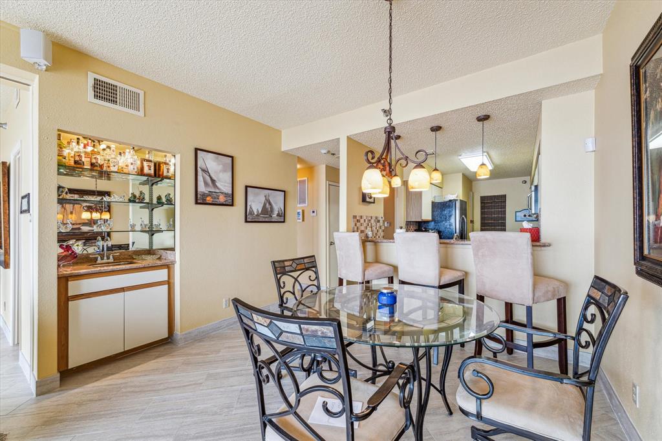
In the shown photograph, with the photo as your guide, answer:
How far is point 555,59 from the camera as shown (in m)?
2.28

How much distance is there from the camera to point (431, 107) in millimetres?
2904

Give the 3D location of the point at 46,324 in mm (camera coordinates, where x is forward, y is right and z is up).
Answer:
(2096, -2165, -796)

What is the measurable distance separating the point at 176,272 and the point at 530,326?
3361 mm

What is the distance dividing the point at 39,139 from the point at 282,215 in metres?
2.59

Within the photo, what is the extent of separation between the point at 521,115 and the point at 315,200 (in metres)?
3.39

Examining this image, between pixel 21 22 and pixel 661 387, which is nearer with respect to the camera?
pixel 661 387

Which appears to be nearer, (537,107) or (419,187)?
(419,187)

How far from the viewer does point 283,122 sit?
3.84 m

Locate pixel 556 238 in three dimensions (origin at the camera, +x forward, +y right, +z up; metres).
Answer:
(2.53, 2.07, -0.16)

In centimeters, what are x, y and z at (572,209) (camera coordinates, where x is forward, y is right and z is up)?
(246, 216, 10)

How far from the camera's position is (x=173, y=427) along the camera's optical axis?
5.64 feet

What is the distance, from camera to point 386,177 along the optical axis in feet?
7.22

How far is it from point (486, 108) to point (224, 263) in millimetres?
3354

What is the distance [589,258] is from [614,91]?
1.35 metres

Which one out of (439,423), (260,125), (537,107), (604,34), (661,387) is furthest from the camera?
(260,125)

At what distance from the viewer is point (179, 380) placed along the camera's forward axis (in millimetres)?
2227

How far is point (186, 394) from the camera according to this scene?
6.72 ft

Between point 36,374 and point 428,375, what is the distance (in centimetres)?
278

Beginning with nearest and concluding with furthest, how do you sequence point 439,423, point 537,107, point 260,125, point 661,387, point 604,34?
point 661,387
point 439,423
point 604,34
point 537,107
point 260,125

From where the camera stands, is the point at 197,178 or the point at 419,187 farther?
the point at 197,178

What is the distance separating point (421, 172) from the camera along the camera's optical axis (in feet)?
6.75

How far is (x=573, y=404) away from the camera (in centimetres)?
117
